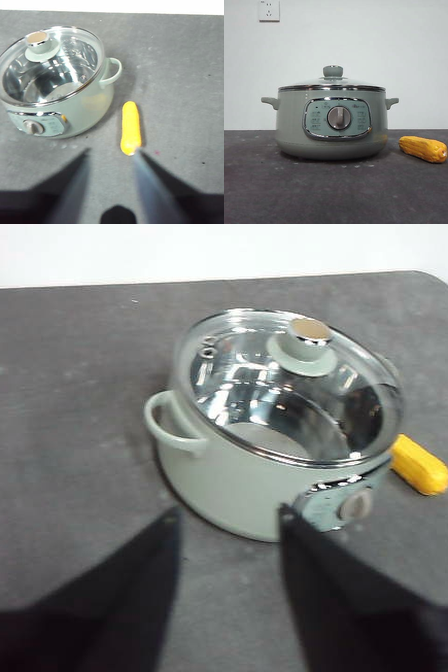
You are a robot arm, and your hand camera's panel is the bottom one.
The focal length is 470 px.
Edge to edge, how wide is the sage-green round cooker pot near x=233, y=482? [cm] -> 21.5 centimetres
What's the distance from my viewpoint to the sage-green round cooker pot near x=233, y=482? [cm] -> 41.3 centimetres
